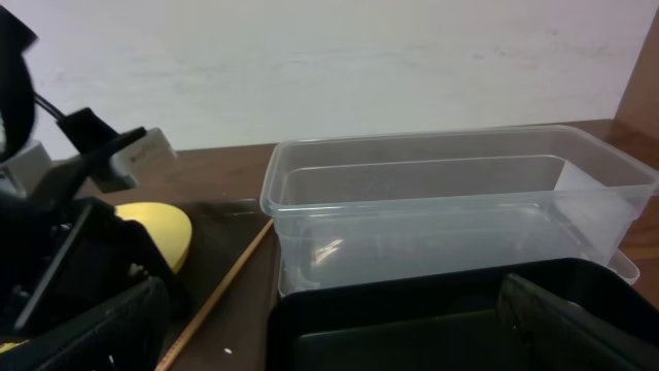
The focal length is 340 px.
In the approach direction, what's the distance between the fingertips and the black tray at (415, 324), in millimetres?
127 millimetres or so.
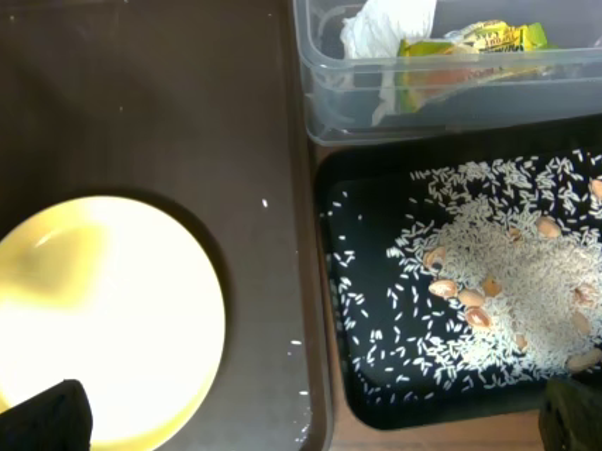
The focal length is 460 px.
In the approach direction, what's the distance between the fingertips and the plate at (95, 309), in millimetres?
213 millimetres or so.
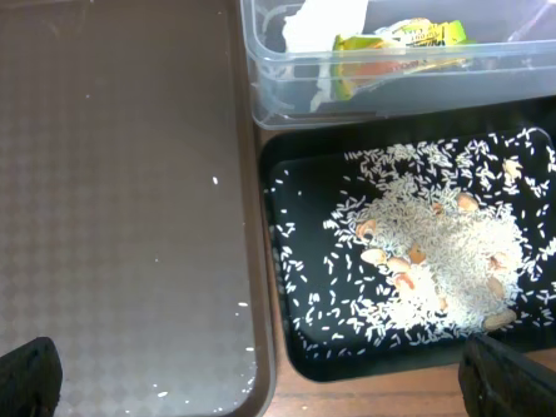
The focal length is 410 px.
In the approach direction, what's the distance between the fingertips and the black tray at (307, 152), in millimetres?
267 millimetres or so.
